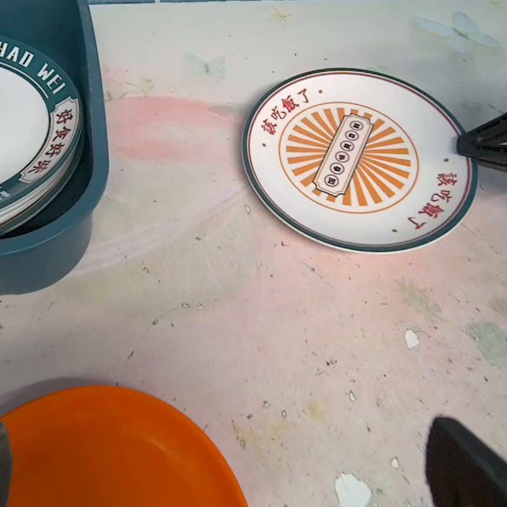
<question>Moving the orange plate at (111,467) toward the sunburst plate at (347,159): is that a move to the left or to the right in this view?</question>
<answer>right</answer>
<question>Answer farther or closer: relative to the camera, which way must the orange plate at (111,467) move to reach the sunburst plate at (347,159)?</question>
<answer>farther</answer>
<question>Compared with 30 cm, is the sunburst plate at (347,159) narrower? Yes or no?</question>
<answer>yes</answer>
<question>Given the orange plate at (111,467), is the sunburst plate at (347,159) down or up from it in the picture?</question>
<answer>up</answer>
